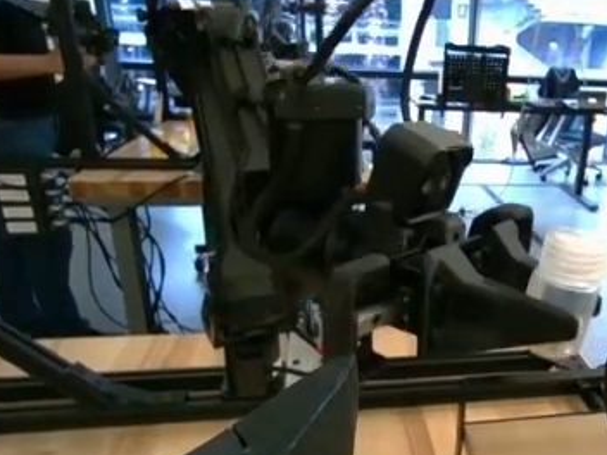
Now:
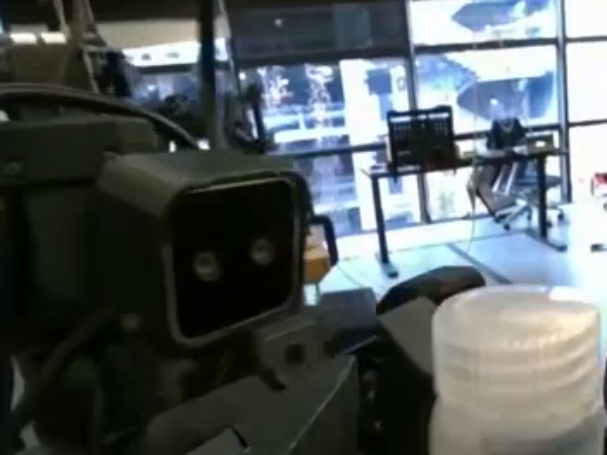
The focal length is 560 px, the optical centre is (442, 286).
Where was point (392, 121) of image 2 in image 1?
[448, 54]
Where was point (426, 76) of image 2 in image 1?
[489, 7]
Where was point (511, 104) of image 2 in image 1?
[570, 50]
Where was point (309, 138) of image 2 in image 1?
[359, 54]
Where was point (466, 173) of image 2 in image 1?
[513, 117]
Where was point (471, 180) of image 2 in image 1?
[517, 125]
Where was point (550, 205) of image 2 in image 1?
[590, 164]
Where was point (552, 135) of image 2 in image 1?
[606, 92]
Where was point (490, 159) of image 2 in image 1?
[539, 108]
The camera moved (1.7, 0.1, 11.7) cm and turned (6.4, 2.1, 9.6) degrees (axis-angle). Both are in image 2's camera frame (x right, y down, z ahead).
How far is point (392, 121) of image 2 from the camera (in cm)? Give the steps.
Same point in image 1: (448, 54)
Lens distortion: small
Without the rotation = (448, 54) rotated by (-6.4, -2.1, -9.6) degrees = (395, 128)
Shift in y = 128 - 121 = 7 px, too small to triangulate
Estimated depth ≈ 407.3 cm
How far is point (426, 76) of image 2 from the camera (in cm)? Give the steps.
Same point in image 1: (489, 7)
Lens distortion: small
Without the rotation = (489, 7) rotated by (-6.4, -2.1, -9.6) degrees = (427, 79)
Shift in y = 79 - 76 = 3 px, too small to triangulate
Estimated depth ≈ 455.8 cm
